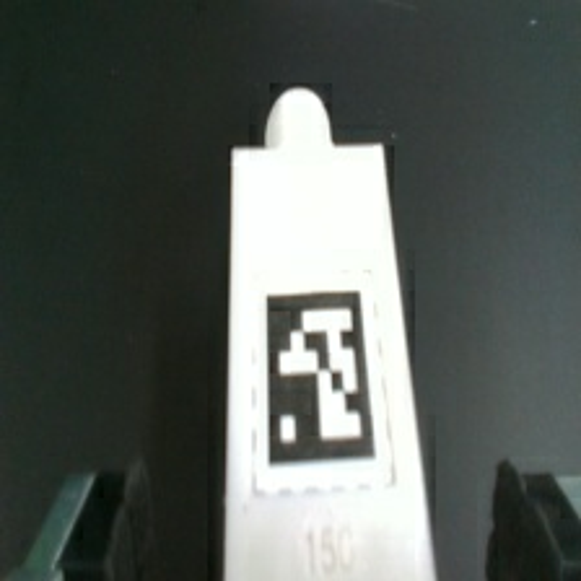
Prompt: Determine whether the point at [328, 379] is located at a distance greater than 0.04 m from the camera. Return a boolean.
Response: True

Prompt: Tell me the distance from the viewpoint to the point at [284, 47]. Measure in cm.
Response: 15.4 cm

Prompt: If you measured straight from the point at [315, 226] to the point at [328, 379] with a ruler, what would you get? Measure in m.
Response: 0.021 m

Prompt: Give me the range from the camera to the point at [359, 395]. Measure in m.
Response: 0.079 m

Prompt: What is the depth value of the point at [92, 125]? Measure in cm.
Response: 14.1 cm

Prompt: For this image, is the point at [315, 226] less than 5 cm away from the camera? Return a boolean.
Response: False

